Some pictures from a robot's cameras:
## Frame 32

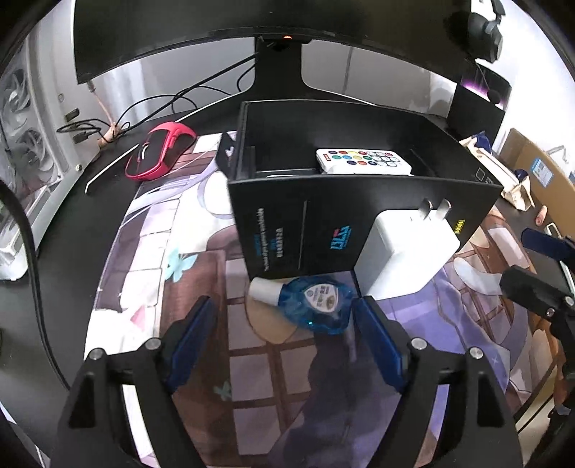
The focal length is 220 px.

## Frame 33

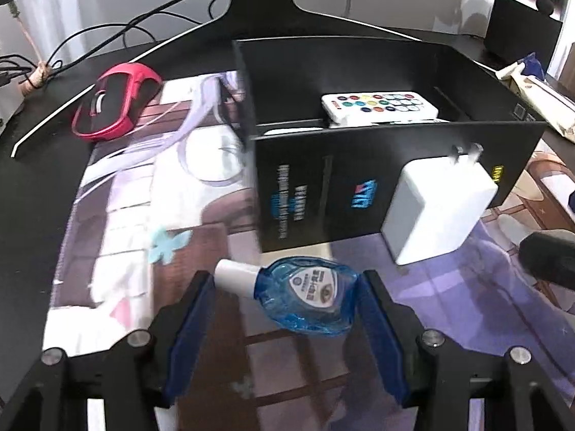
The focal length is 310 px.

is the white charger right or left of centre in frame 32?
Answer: right
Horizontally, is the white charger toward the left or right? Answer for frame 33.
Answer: right
